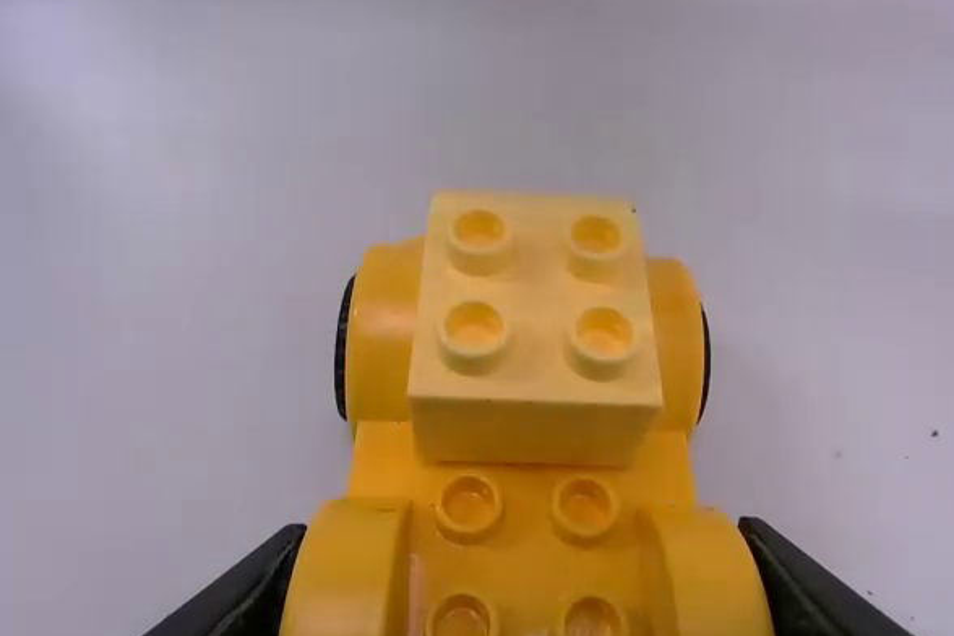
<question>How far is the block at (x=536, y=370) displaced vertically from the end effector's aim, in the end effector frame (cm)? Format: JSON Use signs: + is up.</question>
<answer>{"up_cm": 3.2}</answer>
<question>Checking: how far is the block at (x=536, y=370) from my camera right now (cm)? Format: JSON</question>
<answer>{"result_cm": 8.2}</answer>
